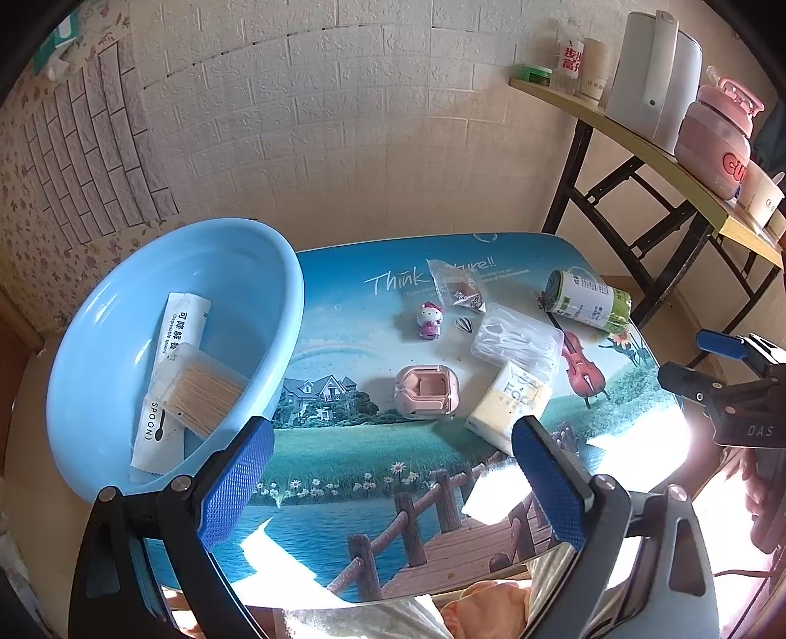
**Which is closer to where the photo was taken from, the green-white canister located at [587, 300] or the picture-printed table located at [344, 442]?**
The picture-printed table

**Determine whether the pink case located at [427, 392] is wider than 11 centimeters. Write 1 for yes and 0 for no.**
0

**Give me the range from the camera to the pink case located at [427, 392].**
Roughly 22.2 centimeters

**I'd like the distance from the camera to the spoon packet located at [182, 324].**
Roughly 24.9 centimeters

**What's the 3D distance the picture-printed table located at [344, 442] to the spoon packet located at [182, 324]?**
Roughly 19.9 centimeters

